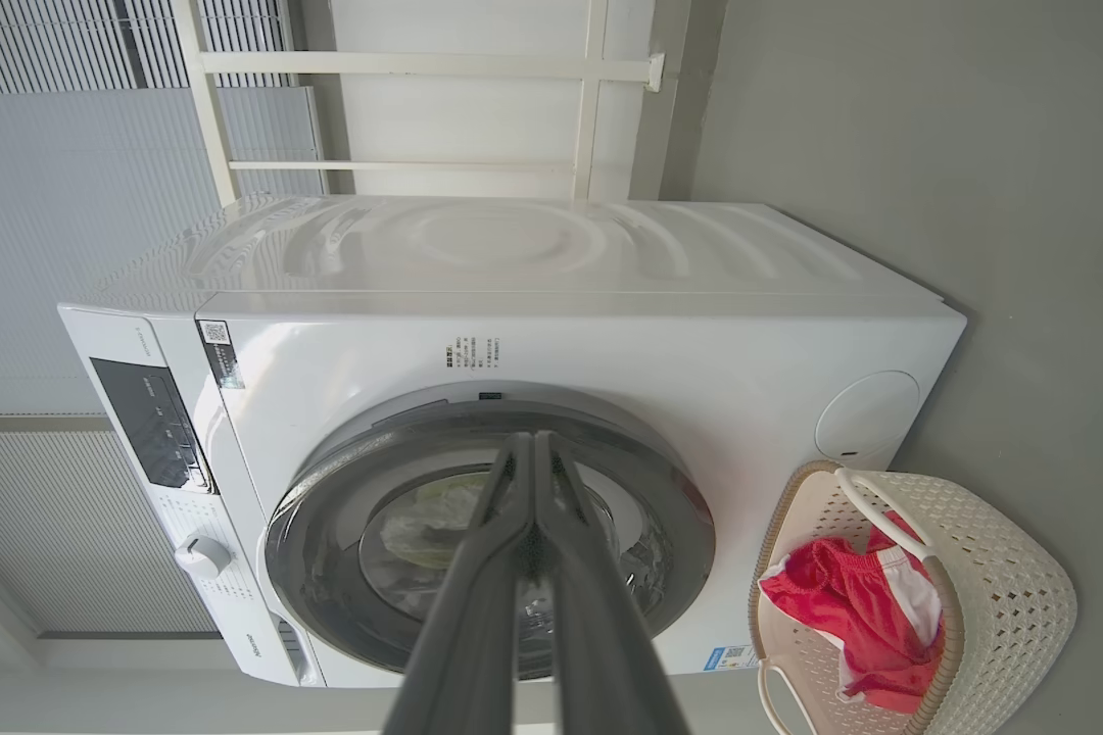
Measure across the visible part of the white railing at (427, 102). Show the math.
Physical size ≈ 86.5 cm
Edges: (194, 102), (597, 102)
Size in pixels = 597 - 194 = 403 px
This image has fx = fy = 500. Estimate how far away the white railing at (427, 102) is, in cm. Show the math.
Distance = focal length × physical size / size in pixels = 500 × 86.5 / 403 = 107.3 cm
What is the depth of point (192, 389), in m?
0.47
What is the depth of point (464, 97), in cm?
118.0
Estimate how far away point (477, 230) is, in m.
0.63
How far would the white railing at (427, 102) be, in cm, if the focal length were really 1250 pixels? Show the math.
Distance = focal length × physical size / size in pixels = 1250 × 86.5 / 403 = 268.3 cm
